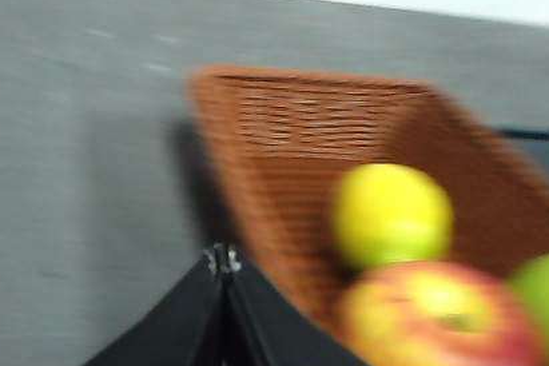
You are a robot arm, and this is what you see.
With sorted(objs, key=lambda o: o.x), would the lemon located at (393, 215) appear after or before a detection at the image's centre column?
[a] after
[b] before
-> a
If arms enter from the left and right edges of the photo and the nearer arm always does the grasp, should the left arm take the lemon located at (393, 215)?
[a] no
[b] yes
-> a
